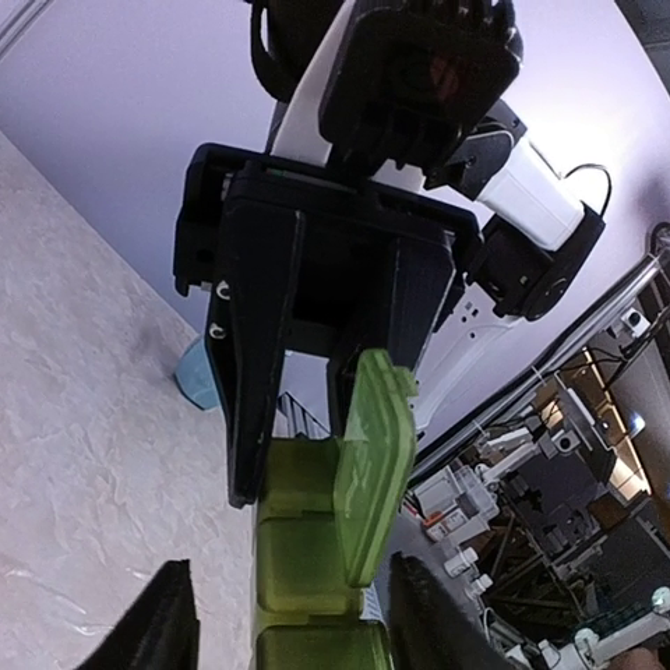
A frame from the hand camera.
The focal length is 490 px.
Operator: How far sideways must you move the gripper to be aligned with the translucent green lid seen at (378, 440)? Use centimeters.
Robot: right: 1.4 cm
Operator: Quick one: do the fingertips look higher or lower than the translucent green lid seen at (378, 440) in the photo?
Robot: lower
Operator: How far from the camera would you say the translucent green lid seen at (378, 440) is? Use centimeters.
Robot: roughly 8.0 cm
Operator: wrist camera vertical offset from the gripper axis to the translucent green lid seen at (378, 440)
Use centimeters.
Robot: up: 3.6 cm
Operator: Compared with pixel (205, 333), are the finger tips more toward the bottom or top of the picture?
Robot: bottom
